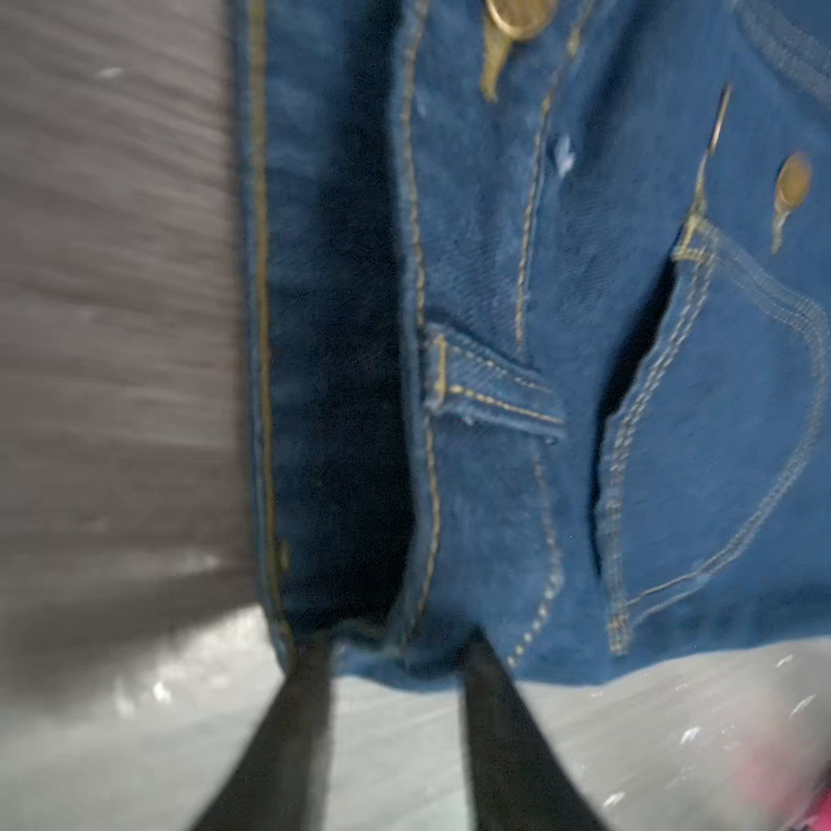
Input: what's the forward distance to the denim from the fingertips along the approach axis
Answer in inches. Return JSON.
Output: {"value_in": 2}
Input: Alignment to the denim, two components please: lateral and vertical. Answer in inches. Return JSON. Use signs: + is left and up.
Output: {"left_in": -2, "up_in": 1}
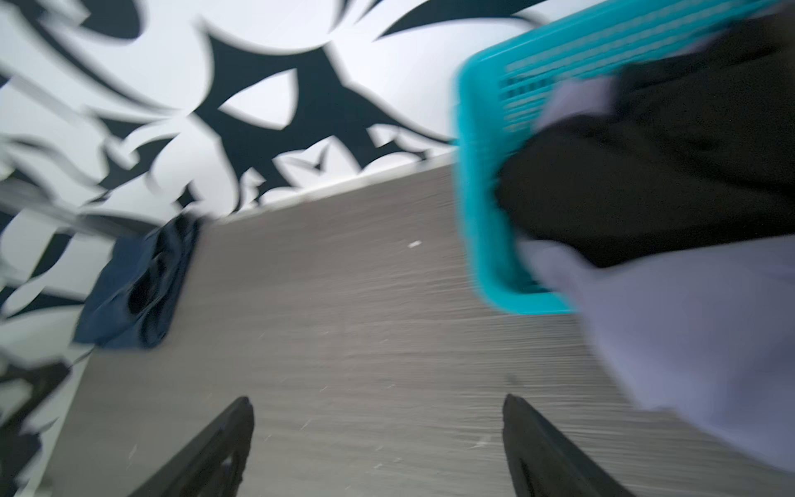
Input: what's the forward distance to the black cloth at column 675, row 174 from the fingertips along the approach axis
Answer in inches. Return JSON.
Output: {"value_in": 6}
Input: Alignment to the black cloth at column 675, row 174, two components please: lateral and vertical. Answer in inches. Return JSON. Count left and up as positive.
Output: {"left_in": -8, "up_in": 2}
